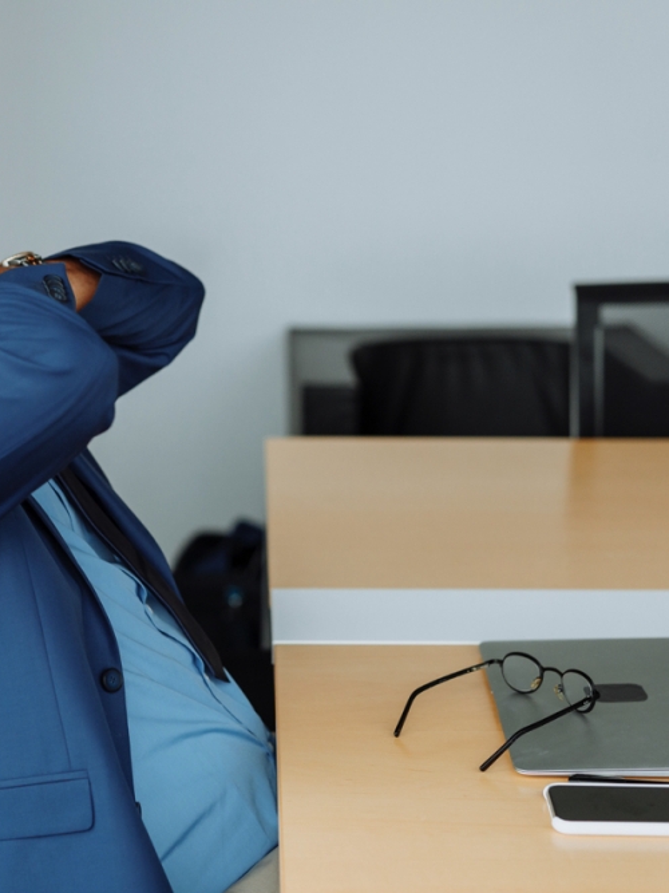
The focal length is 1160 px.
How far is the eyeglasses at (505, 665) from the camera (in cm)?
117.8
